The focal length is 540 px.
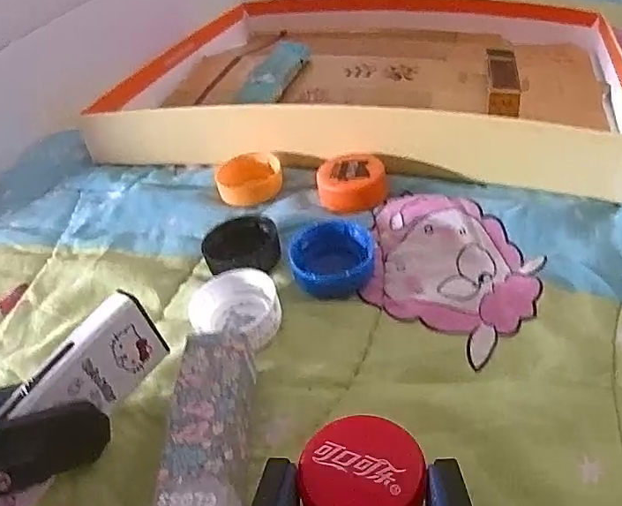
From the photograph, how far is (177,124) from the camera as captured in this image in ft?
0.887

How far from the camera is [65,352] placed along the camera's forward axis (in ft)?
0.472

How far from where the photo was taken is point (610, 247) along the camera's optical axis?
0.637 feet

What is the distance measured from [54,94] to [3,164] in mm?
74

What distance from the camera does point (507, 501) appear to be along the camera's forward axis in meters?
0.124

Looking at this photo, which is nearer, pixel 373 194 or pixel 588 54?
pixel 373 194

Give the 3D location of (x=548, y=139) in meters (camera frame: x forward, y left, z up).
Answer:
(0.211, -0.098, 0.051)

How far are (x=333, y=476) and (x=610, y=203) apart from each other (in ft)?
0.593

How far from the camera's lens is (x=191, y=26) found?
0.552 meters

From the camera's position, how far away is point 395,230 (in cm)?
21.7

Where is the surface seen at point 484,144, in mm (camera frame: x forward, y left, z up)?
(224, -73, 48)

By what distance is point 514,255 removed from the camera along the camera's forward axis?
0.196 m

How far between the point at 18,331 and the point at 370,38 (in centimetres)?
33.1

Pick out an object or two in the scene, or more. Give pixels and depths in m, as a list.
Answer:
- red bottle cap (363, 489): 0.110 m

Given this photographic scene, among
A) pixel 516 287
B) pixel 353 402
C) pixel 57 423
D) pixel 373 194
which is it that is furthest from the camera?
pixel 373 194

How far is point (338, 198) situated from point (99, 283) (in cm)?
10.7

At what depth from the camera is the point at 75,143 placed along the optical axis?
0.343m

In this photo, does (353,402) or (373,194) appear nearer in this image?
(353,402)
